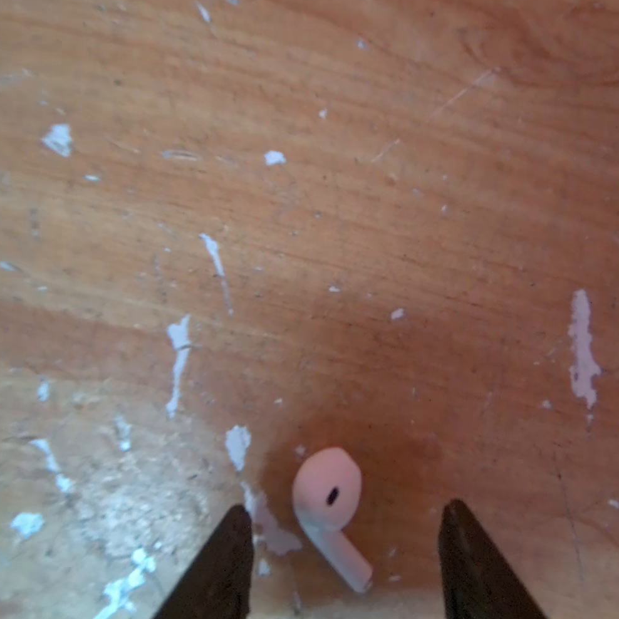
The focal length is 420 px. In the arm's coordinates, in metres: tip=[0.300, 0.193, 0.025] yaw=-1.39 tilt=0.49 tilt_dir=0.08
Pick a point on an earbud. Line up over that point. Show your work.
Earbud: at (327, 488)
Going straight down, the gripper lands at: (342, 503)
Gap right in the picture ~ -0.003 m
Gap up in the picture ~ 0.004 m
Picture right, in the arm's axes = (cos(yaw), sin(yaw)) = (cos(-1.39), sin(-1.39)) = (0.180, -0.984)
Picture up, in the arm's axes = (-sin(yaw), cos(yaw)) = (0.984, 0.180)
Move = gap right * picture right + gap up * picture up = -0.003 * (0.180, -0.984) + 0.004 * (0.984, 0.180) = (0.003, 0.004) m
New position = tip + move = (0.300, 0.193) + (0.003, 0.004) = (0.303, 0.197) m
Distance to move = sqrt(0.003**2 + 0.004**2) = 0.005 m
Lined up already (within 0.02 m)? 0.005 < 0.02, so yes
